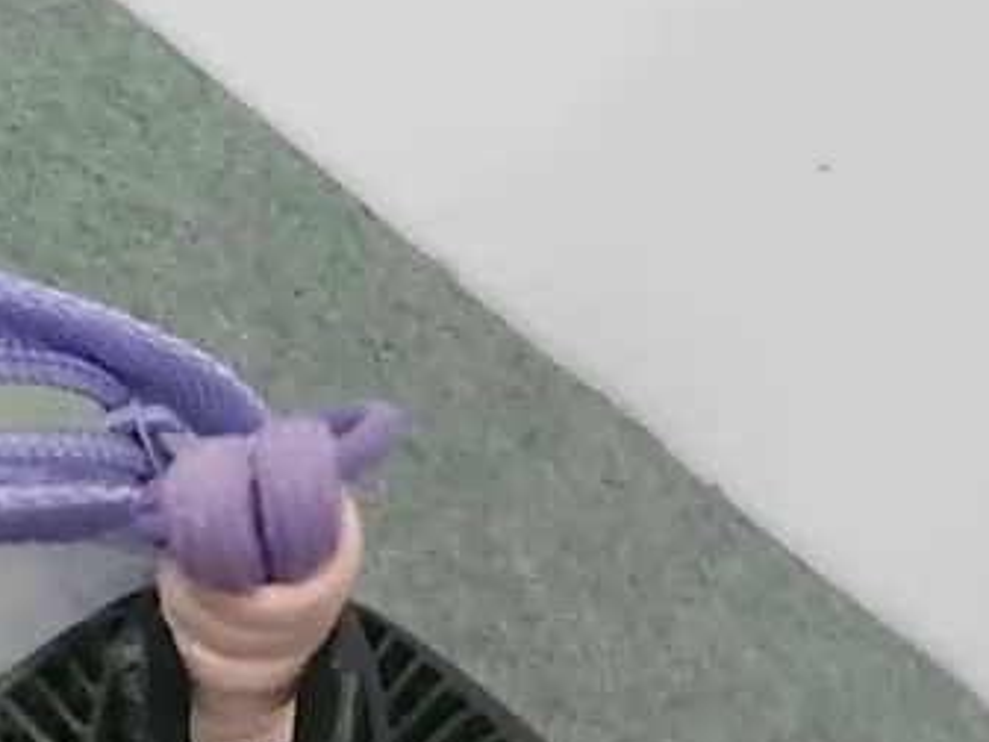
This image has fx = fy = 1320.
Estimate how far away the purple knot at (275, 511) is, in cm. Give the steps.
True size ≈ 1.3 cm
Edge pixels: (260, 430), (288, 580)
Apparent size = √((288 - 260)² + (580 - 430)²) = 153 px
Distance = focal length × true size / apparent size = 1320 × 1.3 / 153 = 11.2 cm
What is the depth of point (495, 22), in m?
0.479
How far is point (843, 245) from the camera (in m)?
0.479
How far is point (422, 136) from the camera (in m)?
0.516
